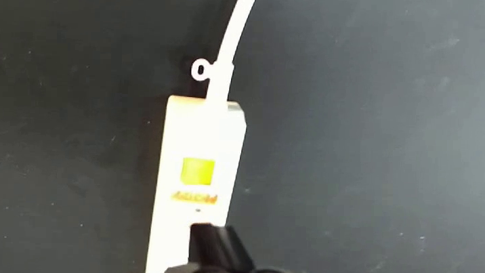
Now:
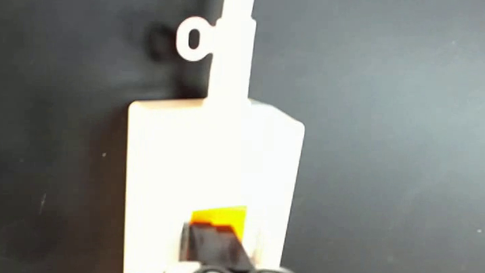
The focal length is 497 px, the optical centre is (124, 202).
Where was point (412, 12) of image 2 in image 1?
[351, 78]
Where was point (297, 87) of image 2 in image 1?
[268, 107]
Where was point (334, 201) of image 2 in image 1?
[288, 182]
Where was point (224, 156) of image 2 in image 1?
[203, 135]
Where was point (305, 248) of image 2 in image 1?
[265, 207]
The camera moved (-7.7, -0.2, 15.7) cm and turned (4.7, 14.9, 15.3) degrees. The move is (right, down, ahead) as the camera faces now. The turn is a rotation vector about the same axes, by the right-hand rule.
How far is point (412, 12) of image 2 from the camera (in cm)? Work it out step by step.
Match in image 1: (351, 78)
Lens distortion: small
With the camera's turn undone = (351, 78) rotated by (-4.7, -14.9, -15.3) degrees = (176, 93)
Parallax in x = 176 - 412 = -236 px
Pixels from centre = 176 - 124 = 52 px
Depth = (focal length · move right - pixels from centre · move ahead) / parallax = (497 · (-7.7) - 52 · 15.7) / (-236) = (-3826.9 - 816.4) / (-236) = -4643.3 / (-236) = 19.7 cm
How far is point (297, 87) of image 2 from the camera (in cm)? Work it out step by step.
Match in image 1: (268, 107)
Lens distortion: small
With the camera's turn undone = (268, 107) rotated by (-4.7, -14.9, -15.3) degrees = (112, 135)
Parallax in x = 112 - 297 = -185 px
Pixels from centre = 112 - 124 = -12 px
Depth = (focal length · move right - pixels from centre · move ahead) / parallax = (497 · (-7.7) - (-12) · 15.7) / (-185) = (-3826.9 - (-188.4)) / (-185) = -3638.5 / (-185) = 19.7 cm
